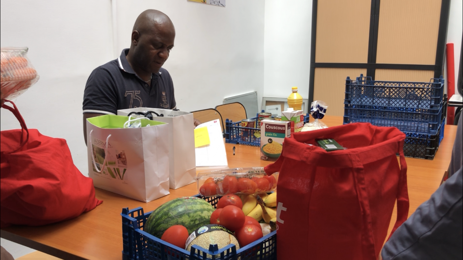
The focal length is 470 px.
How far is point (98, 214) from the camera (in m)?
1.528
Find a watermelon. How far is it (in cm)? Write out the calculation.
Location: (179, 215)
Opposite edges: (144, 224), (213, 207)
Span in the image = √((213 − 144)² + (224 − 207)²) = 71 px
Real span ≈ 19.5 cm
Distance = focal length × real span / span in the image = 470 × 19.5 / 71 = 129.1 cm
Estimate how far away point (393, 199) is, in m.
1.182
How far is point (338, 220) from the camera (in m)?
1.104
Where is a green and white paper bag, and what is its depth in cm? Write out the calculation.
Location: (128, 157)
Opposite edges: (86, 122), (168, 190)
Span in the image = √((168 − 86)² + (190 − 122)²) = 107 px
Real span ≈ 35.9 cm
Distance = focal length × real span / span in the image = 470 × 35.9 / 107 = 157.7 cm
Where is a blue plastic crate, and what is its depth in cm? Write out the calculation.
Location: (171, 252)
Opposite edges: (123, 236), (275, 252)
Span in the image = √((275 − 123)² + (252 − 236)²) = 153 px
Real span ≈ 39.6 cm
Distance = focal length × real span / span in the image = 470 × 39.6 / 153 = 121.6 cm
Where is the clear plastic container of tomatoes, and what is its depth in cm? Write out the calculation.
Location: (236, 181)
Opposite edges: (196, 183), (277, 180)
Span in the image = √((277 − 196)² + (183 − 180)²) = 81 px
Real span ≈ 24.7 cm
Distance = focal length × real span / span in the image = 470 × 24.7 / 81 = 143.3 cm
